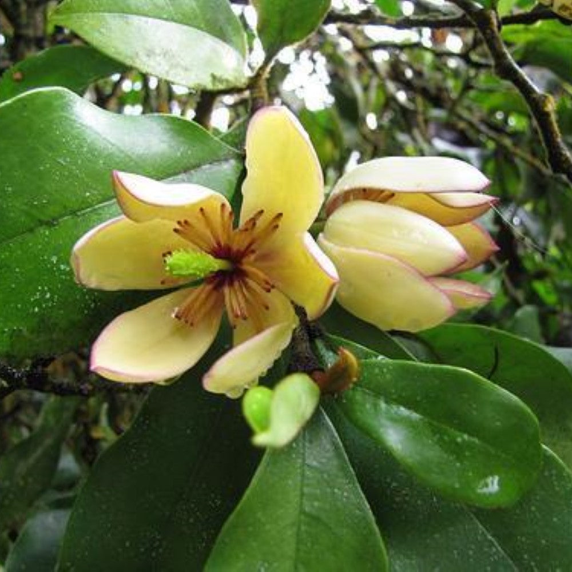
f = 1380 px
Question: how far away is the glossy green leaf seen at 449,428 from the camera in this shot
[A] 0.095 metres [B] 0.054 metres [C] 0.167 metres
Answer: [C] 0.167 metres

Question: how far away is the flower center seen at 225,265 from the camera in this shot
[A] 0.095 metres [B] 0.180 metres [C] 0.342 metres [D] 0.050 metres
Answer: [B] 0.180 metres

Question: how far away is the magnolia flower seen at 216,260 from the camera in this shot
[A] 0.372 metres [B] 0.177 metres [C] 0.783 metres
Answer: [B] 0.177 metres

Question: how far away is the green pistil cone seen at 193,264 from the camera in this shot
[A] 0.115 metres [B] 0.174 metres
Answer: [B] 0.174 metres

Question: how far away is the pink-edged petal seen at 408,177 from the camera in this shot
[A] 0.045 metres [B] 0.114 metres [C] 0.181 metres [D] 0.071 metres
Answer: [C] 0.181 metres

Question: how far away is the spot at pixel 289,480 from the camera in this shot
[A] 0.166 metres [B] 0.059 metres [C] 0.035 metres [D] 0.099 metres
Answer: [A] 0.166 metres

